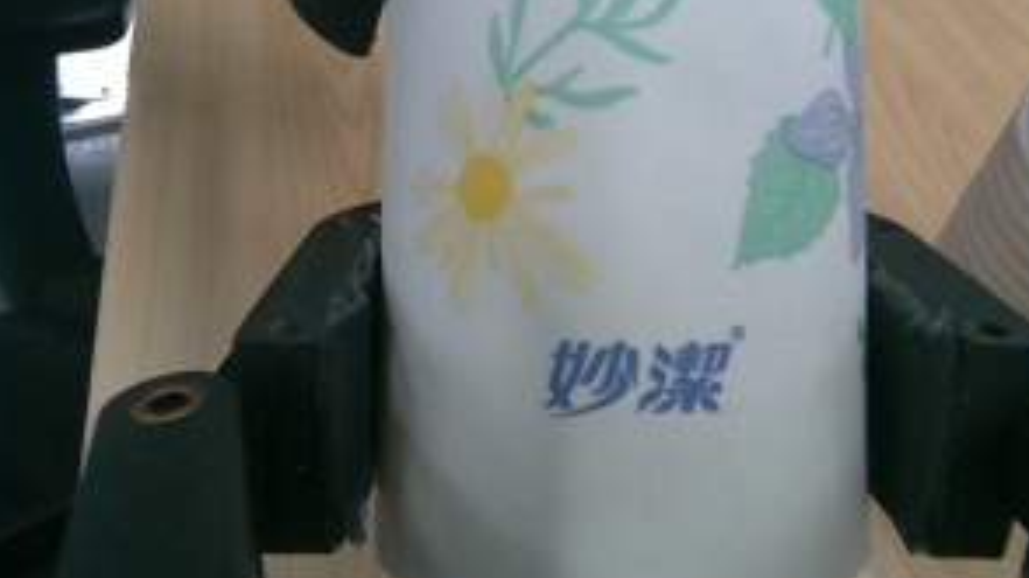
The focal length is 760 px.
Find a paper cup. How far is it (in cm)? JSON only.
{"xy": [624, 481], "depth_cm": 7.4}
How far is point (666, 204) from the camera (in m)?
0.073
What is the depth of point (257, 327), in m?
0.073
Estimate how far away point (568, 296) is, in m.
0.074
